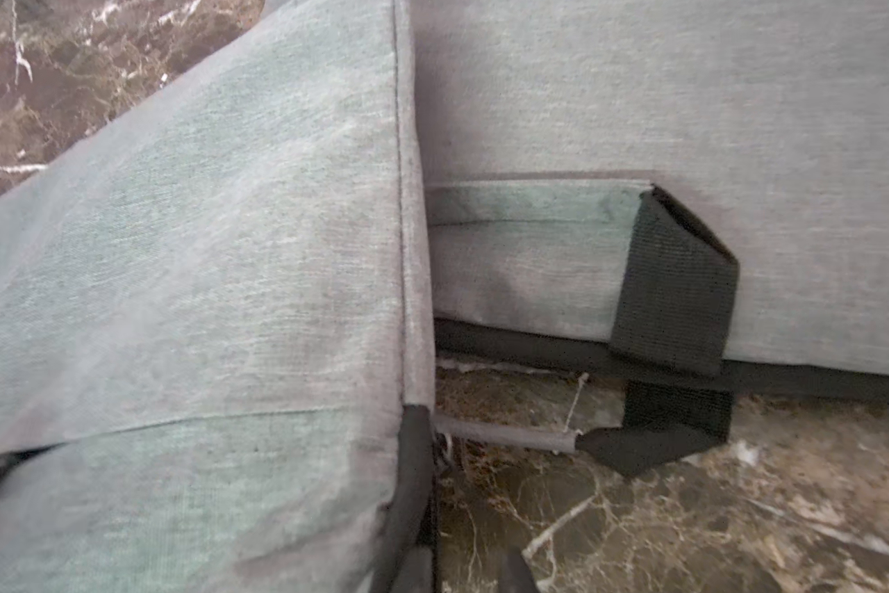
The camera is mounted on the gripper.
> Teleop check — nudging the hand 150 mm forward, would it still be short of the strap at (680, 282)?
A. No B. Yes
A
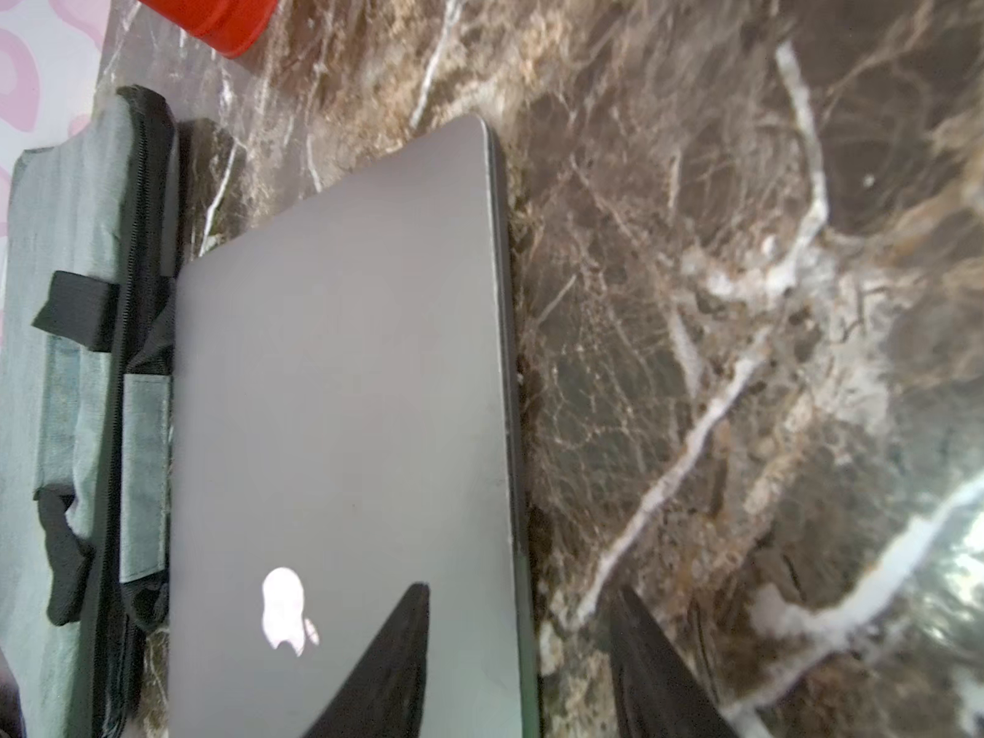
> Teleop check — nudging the hand 300 mm forward, would it still be short of the strap at (79, 313)?
A. No B. Yes
A
